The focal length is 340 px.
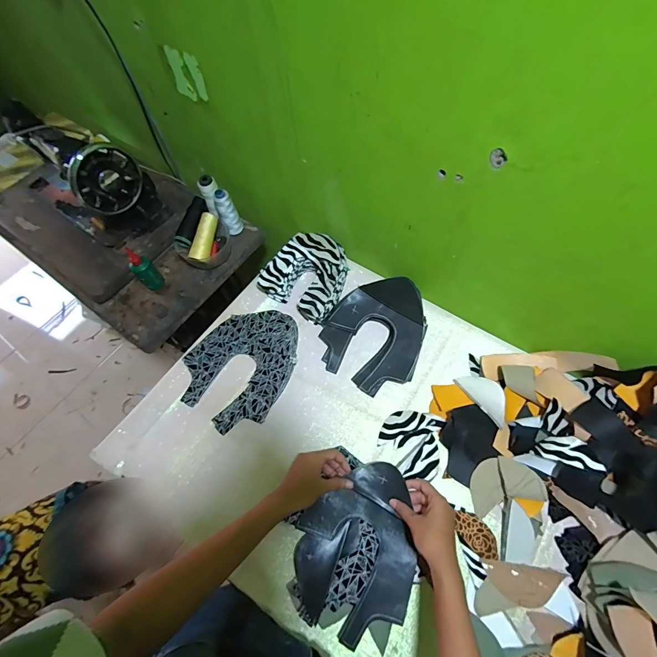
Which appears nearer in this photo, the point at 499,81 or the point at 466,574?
the point at 499,81

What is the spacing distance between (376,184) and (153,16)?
18.21 inches

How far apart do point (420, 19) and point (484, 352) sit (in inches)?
20.09

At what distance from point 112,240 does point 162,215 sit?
5.28 inches

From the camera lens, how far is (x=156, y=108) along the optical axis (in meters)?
0.764

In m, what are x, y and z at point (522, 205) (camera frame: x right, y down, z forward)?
(0.244, -0.154, 0.422)

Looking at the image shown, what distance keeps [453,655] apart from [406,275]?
550 mm

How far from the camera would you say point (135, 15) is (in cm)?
57.7

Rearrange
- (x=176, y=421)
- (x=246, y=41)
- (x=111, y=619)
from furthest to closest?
(x=176, y=421) > (x=246, y=41) > (x=111, y=619)

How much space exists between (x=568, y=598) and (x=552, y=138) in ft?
1.977

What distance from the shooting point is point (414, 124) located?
1.419 feet

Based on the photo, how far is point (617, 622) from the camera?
0.421m

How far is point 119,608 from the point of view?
1.060ft

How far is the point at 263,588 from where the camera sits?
1.622ft

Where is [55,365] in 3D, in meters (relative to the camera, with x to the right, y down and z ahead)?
(-1.189, 0.163, 1.461)

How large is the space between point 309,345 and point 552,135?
0.482 m

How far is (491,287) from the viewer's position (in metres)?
0.572

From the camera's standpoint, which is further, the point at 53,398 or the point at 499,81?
the point at 53,398

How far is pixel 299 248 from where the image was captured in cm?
69.3

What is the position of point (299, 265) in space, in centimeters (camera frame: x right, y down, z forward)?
(-6.1, -13.1, 70.2)

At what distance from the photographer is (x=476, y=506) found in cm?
53.2

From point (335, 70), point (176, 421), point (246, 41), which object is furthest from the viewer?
point (176, 421)
